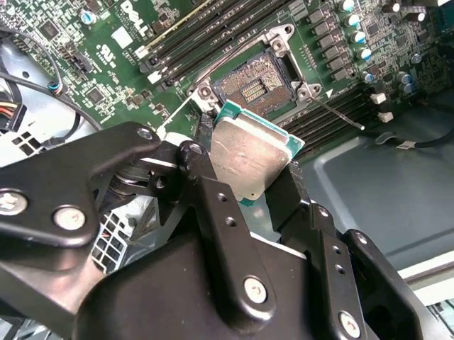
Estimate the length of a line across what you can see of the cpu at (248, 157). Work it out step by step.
Physical size ~ 4.0 cm
Endpoints: (212, 137), (278, 174)
Size in the image = sqrt((278 - 212)**2 + (174 - 137)**2) = 76 px
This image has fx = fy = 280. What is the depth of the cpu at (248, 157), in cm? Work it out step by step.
Distance from the camera = focal length * physical size / size in the image = 280 * 4.0 / 76 = 14.7 cm
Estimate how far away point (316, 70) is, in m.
0.238
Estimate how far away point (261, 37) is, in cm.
22.4
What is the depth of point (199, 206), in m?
0.085
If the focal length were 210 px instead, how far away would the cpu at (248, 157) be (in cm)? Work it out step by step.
Distance from the camera = focal length * physical size / size in the image = 210 * 4.0 / 76 = 11.1 cm
